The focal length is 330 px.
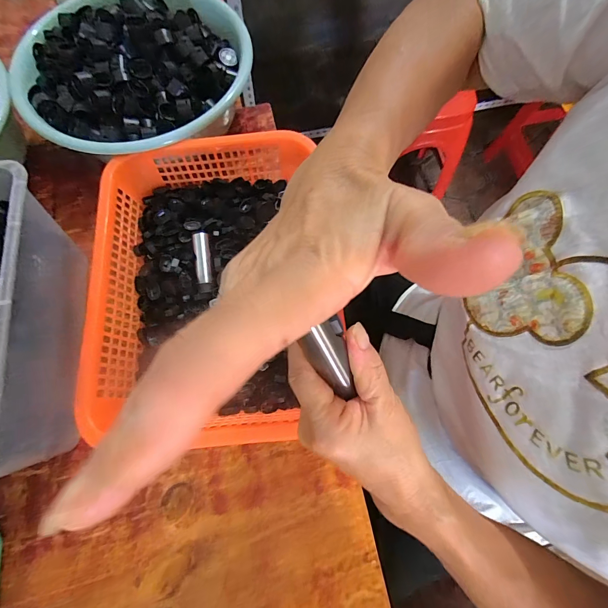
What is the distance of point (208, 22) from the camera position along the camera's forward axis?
0.457 metres

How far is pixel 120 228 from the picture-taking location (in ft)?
1.248

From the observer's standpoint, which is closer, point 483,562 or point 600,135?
point 600,135

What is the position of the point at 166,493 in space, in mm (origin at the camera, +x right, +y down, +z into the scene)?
(-148, 204, 356)

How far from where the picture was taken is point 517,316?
22.3 cm

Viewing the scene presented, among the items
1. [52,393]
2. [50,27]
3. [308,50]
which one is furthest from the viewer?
[308,50]

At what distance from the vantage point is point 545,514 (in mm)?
208

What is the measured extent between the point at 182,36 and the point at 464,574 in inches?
24.05

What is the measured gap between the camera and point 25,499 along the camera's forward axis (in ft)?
1.158

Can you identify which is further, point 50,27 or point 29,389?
point 50,27

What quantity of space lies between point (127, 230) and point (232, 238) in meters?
0.121

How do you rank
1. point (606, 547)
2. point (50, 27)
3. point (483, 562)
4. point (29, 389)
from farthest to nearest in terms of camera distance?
point (50, 27) > point (29, 389) > point (483, 562) > point (606, 547)

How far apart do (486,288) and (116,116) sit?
448mm

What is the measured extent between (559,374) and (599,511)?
0.239 ft

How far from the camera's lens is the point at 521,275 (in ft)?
0.746

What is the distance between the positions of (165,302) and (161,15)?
381mm

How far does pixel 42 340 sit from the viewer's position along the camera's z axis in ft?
1.052

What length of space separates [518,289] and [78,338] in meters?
0.436

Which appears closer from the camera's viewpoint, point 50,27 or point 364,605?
point 364,605

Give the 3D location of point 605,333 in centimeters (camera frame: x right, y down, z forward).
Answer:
(16.8, 1.7, 18.5)

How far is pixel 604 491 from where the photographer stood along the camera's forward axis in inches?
6.88

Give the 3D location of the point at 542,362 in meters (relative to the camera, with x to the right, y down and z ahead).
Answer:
(0.152, 0.037, 0.210)

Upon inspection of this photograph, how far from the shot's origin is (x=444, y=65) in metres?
0.212
